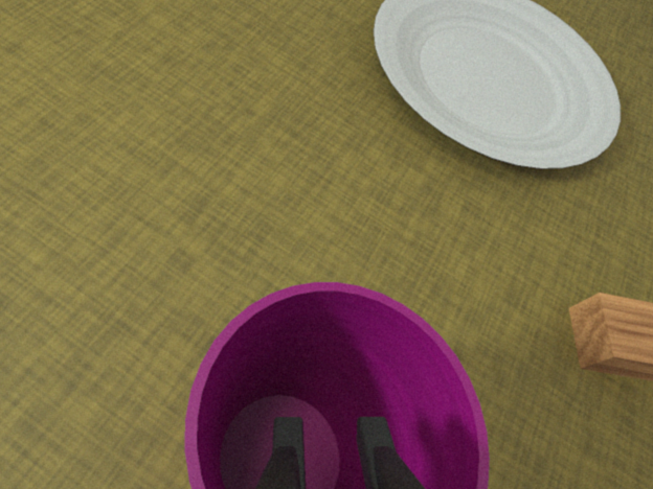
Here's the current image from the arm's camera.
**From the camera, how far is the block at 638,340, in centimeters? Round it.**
27

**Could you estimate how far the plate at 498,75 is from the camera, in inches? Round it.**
15

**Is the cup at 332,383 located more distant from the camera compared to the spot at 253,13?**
no

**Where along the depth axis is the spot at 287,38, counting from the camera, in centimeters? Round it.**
35

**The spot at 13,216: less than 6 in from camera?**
no

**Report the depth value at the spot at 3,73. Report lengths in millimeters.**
274

